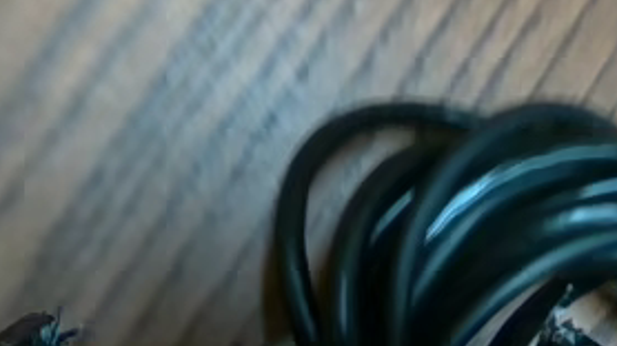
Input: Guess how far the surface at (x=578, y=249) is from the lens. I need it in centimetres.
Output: ~12 centimeters.
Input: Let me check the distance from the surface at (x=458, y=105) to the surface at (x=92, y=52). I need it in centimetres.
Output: ~7 centimeters.
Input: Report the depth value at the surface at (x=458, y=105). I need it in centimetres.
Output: ~13 centimeters.
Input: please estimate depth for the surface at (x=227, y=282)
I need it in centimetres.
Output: ~13 centimeters.
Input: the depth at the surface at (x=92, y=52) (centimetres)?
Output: ~13 centimeters.
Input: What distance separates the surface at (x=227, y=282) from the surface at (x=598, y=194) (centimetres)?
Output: ~6 centimeters.
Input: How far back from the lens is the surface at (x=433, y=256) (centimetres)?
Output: ~12 centimeters.
